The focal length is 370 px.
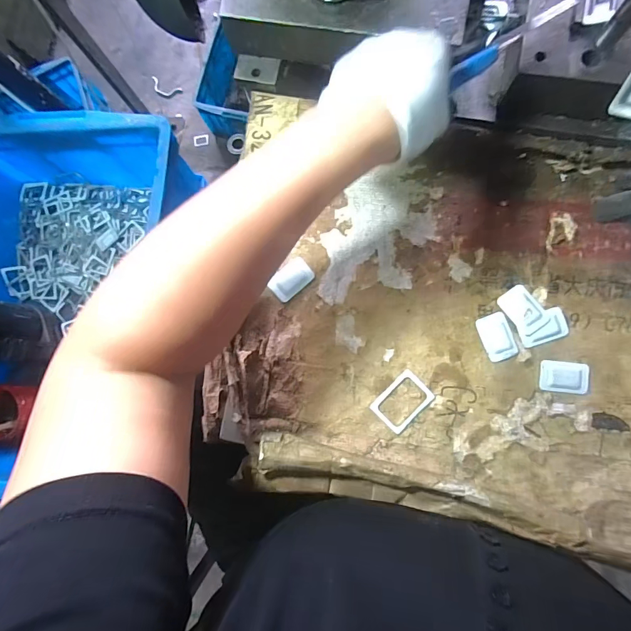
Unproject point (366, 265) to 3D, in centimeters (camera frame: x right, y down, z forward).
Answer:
(4.7, -4.6, 34.4)

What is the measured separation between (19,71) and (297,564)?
688 mm

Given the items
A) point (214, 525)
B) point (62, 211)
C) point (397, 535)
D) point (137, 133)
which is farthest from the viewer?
point (62, 211)

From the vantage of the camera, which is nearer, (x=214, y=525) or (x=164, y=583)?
(x=164, y=583)

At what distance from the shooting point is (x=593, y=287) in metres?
0.32

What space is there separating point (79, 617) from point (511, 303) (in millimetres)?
343

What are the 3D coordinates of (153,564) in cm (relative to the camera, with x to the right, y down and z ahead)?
(-7.2, 11.0, 16.4)

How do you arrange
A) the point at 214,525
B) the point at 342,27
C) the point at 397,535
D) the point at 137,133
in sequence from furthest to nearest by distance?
the point at 137,133
the point at 214,525
the point at 342,27
the point at 397,535

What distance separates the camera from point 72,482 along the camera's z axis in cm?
16.7

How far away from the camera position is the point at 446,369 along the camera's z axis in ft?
1.09

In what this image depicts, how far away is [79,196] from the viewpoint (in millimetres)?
631

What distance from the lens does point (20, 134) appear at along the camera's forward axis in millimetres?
521

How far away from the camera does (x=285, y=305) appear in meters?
0.35

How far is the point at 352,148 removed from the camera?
0.665 feet

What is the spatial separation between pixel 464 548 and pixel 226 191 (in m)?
0.27

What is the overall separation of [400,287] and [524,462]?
0.607ft

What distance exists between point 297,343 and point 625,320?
28.5 centimetres

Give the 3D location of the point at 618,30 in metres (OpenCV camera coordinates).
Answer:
(0.206, -0.194, 0.252)

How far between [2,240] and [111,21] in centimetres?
111.3

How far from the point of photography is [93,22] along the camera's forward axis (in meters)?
1.26

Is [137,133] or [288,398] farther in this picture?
[137,133]

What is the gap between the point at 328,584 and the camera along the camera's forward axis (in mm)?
203

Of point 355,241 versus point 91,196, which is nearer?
point 355,241
